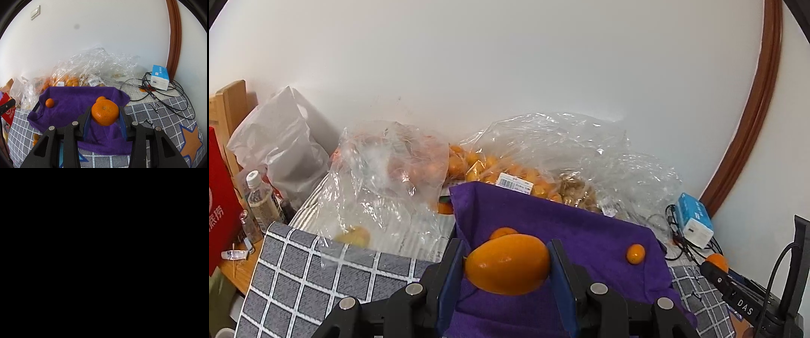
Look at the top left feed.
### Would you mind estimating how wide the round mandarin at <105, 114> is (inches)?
1.5in

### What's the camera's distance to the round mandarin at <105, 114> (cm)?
9.7cm

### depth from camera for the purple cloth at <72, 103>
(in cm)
28.0cm

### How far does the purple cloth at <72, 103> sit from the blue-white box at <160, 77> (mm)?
367mm

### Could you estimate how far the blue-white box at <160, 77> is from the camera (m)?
0.270m

